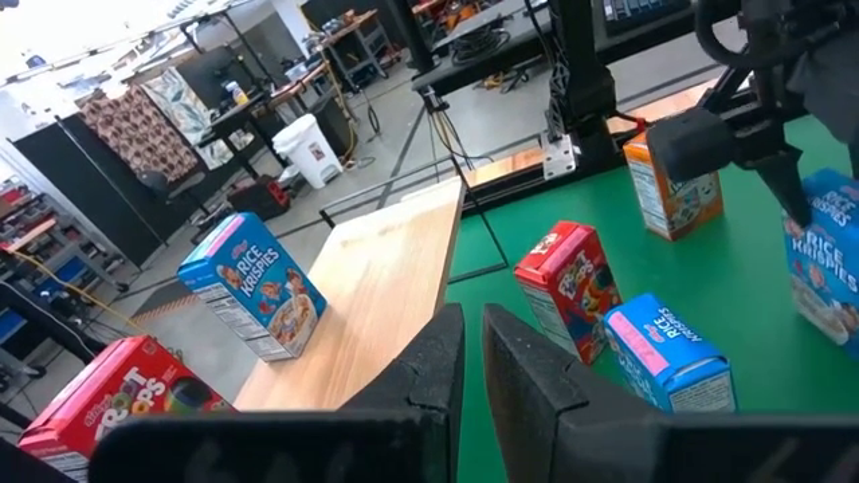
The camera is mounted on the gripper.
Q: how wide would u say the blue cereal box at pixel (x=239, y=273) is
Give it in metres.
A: approx. 0.081 metres
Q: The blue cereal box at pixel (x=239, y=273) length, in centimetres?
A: approx. 12.9 centimetres
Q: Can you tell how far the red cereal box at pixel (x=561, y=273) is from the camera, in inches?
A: approx. 14.6 inches
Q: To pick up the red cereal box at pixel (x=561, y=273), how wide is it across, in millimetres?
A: approx. 80 millimetres
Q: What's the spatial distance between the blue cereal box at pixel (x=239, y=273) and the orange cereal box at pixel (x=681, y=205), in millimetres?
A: approx. 452 millimetres
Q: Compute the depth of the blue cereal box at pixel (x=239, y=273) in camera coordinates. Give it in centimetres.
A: approx. 36.5 centimetres
